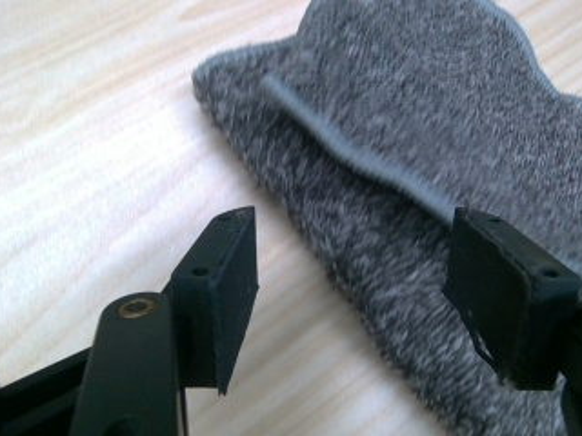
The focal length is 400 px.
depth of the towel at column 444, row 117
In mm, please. approx. 133 mm
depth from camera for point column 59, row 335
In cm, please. approx. 14 cm
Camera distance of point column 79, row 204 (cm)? approx. 15 cm
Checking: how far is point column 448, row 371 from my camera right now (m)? approx. 0.09 m
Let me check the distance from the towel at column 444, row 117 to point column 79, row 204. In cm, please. approx. 13 cm
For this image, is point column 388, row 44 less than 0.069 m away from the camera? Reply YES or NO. NO
